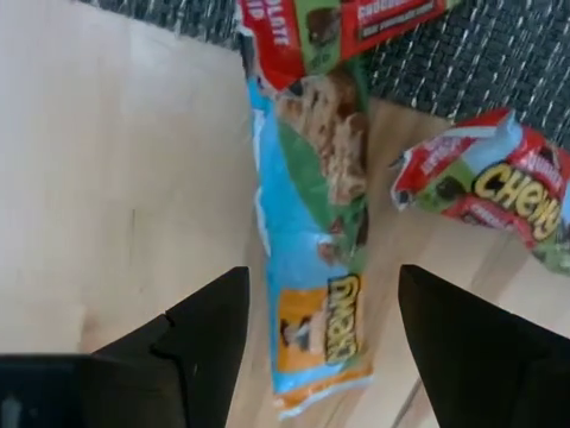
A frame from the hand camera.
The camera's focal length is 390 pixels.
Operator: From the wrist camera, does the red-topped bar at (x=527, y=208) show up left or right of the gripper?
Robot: right
